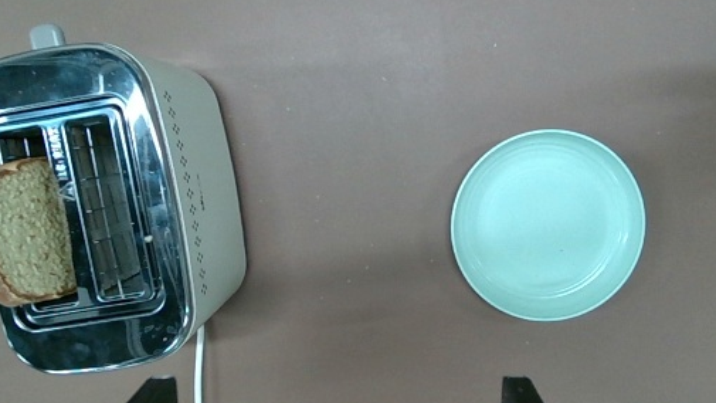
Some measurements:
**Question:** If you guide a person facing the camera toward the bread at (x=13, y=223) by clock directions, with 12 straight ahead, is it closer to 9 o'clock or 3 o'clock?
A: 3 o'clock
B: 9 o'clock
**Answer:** A

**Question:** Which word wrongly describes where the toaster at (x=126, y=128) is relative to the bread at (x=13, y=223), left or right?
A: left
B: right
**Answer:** A

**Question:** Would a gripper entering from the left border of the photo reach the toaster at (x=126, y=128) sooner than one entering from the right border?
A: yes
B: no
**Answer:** A

